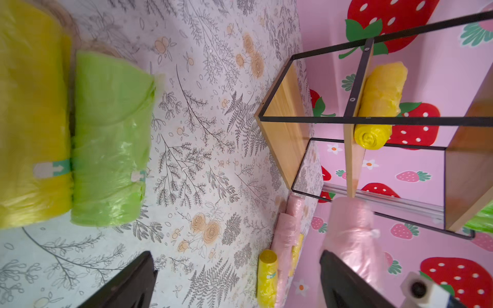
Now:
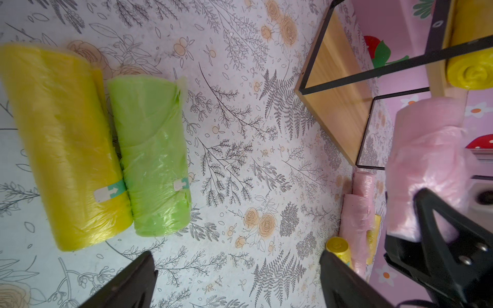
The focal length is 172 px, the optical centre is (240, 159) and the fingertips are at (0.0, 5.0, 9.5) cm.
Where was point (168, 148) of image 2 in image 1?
[133, 137]
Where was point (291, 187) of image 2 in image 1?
[238, 199]
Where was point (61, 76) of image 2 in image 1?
[29, 31]
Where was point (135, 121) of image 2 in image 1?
[102, 101]
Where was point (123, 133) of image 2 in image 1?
[85, 110]
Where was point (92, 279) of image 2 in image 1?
out of view
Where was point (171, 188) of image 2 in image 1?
[128, 178]
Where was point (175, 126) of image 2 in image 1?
[145, 118]
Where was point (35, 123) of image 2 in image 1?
out of view
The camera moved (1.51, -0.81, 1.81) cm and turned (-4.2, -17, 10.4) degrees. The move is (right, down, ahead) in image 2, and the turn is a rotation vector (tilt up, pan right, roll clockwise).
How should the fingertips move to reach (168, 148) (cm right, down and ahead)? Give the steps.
Match in image 1: (133, 137)
Lens distortion: small
Corrected for the turn = (133, 137) rotated by (4.2, 17, -10.4) degrees = (191, 141)
Parallax in x = 191 - 168 = 23 px
Pixels from centre = 191 - 240 = -49 px
Depth = (focal length * move right - pixels from centre * move ahead) / parallax = (172 * 1.51 - (-49) * 1.81) / 23 = (259.72 - (-88.69)) / 23 = 348.41 / 23 = 15.1 cm
Right of the camera = (x - centre x) * depth / focal length = (168 - 240) * 15.1 / 172 = -6.3 cm
Down from the camera = (y - centre y) * depth / focal length = (148 - 159) * 15.1 / 172 = -1.0 cm
Offset = (right, down, depth) - fingertips = (-6.3, -1.0, 15.1) - (0.0, 5.0, 9.5) = (-6.3, -6.0, 5.6) cm
Would the fingertips close on that exact spot? no
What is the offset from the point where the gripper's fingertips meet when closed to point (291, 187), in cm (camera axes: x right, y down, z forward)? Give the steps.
Match in image 1: (238, 199)
Lens distortion: small
Corrected for the turn = (238, 199) rotated by (4.2, 17, -10.4) degrees = (296, 182)
Parallax in x = 296 - 291 = 5 px, too small to triangulate
Depth ~ 32.2 cm
Right of the camera ~ 9.5 cm
Down from the camera ~ 4.8 cm
Offset = (right, down, depth) - fingertips = (9.5, 4.8, 32.2) - (0.0, 5.0, 9.5) = (9.5, -0.2, 22.7) cm
Would the fingertips close on that exact spot? no
